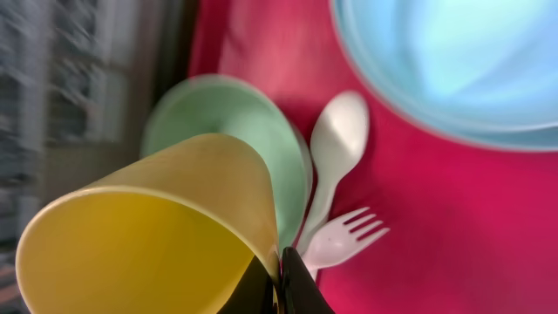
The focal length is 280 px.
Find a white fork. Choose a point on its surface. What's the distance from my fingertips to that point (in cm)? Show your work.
Where the fingertips would meet: at (275, 260), depth ≈ 9.5 cm
White fork: at (336, 244), depth ≈ 17.7 cm
Ahead = object depth - fingertip depth = 17.7 - 9.5 = 8.2 cm
Right of the fingertips ≈ 3.8 cm
Down from the fingertips ≈ 2.1 cm
Distance = √(ahead² + right² + down²) = √(8.2² + 3.8² + 2.1²) = 9.3 cm
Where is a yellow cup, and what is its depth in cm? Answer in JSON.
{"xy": [142, 244], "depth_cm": 11.7}
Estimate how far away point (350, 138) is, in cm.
16.9
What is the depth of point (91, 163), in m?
0.19
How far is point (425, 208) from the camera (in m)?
0.16
